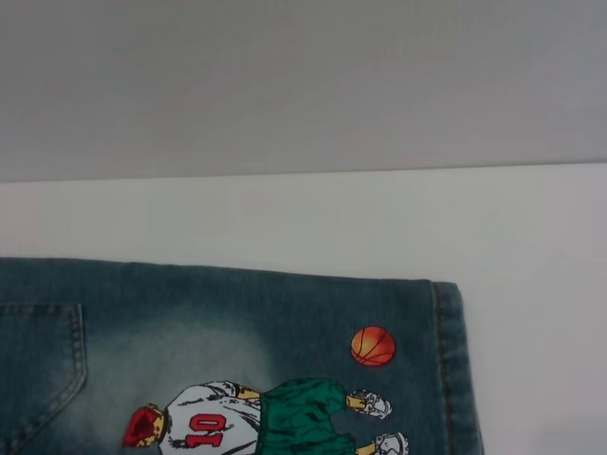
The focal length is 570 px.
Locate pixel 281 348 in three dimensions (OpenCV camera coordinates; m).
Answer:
(-0.018, 0.077, 0.370)

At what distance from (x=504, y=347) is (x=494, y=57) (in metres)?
0.18

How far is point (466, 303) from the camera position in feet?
1.24

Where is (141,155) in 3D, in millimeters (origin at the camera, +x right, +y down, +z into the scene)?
(-142, -62, 487)

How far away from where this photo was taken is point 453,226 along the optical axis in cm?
42.7

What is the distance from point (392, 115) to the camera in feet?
1.39

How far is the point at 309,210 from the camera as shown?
460 millimetres

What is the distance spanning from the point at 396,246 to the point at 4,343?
0.926 ft

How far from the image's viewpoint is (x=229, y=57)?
39.3 cm

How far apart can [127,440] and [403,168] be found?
286 mm

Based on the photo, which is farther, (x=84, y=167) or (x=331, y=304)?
(x=84, y=167)

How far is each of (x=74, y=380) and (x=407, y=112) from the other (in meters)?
0.29

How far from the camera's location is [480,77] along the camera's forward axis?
389 millimetres

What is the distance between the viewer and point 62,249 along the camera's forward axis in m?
0.47

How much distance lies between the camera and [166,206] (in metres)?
0.49

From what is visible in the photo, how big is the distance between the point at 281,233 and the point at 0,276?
21.3 cm

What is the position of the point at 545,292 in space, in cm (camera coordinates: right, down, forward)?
(15.3, 4.1, 37.6)

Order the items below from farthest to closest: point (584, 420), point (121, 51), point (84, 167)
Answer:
point (84, 167), point (121, 51), point (584, 420)

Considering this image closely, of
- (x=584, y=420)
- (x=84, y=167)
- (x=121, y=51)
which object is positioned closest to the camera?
(x=584, y=420)

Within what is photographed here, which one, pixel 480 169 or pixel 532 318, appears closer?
pixel 532 318

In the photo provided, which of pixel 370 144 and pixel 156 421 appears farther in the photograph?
pixel 370 144

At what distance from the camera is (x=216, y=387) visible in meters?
0.36

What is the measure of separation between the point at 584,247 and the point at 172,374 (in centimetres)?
28.8
